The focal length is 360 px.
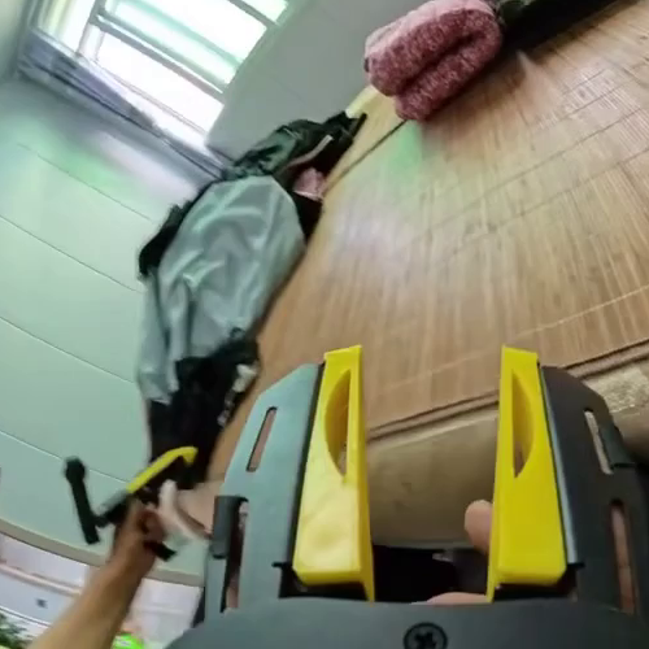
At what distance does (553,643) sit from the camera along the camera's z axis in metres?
0.031

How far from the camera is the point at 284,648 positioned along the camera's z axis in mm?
42

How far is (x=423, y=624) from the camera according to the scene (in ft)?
0.132

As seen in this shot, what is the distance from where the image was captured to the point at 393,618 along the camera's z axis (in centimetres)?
4.2
